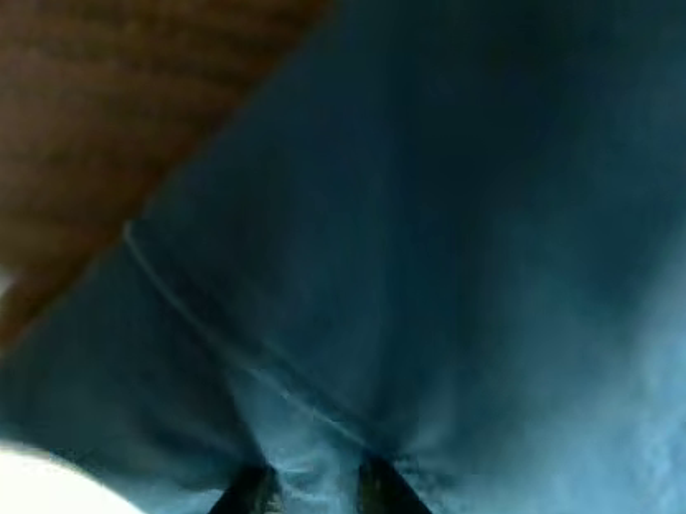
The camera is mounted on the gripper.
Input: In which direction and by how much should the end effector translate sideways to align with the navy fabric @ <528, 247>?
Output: Roughly 3.9 cm to the right for the navy fabric @ <528, 247>.
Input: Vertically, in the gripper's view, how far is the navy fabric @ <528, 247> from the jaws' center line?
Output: Shift 3.8 cm up to line up.
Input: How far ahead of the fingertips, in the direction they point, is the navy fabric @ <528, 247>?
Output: Close to 2.0 cm.
